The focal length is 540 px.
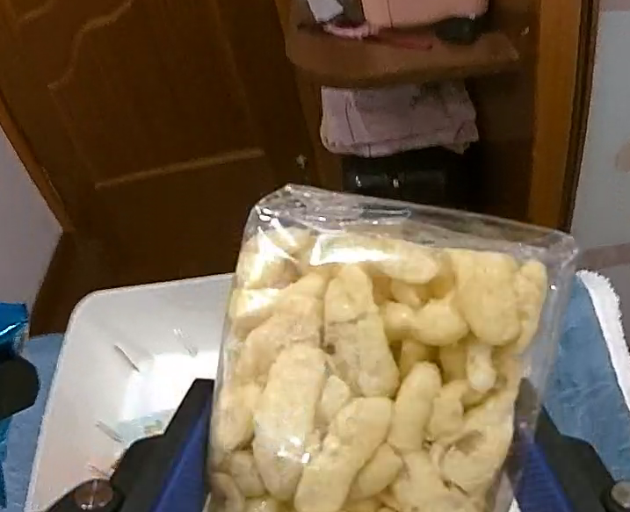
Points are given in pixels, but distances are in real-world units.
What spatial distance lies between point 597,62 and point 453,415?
23.77 inches

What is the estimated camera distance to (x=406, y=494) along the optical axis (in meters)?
0.09

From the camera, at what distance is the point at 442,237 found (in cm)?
9.5

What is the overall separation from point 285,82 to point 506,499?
1.28m

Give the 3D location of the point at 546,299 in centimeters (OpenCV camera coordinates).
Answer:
(4.1, 0.8, 8.9)

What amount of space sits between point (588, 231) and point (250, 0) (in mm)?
859

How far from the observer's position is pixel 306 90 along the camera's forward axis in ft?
4.17

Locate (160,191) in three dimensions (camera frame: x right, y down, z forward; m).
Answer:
(-0.454, -0.187, 1.520)

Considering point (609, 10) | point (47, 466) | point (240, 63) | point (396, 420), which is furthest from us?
point (240, 63)

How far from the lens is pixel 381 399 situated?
9.2 cm

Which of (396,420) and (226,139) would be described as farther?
(226,139)

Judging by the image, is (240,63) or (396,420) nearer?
(396,420)

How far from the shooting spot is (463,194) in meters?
1.00

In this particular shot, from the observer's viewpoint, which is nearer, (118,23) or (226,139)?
(118,23)

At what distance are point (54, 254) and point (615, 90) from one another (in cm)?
155.0

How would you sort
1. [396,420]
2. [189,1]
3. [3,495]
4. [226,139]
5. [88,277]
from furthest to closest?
[88,277] → [226,139] → [189,1] → [3,495] → [396,420]

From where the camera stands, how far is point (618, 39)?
1.691 feet

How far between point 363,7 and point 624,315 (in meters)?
0.75

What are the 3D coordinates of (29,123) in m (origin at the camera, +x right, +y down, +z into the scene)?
(-0.809, -0.365, 1.328)

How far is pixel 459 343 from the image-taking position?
3.60 inches

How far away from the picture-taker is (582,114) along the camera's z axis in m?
0.59

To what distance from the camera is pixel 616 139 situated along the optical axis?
62.3 cm

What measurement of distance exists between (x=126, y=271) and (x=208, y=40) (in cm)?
71.1
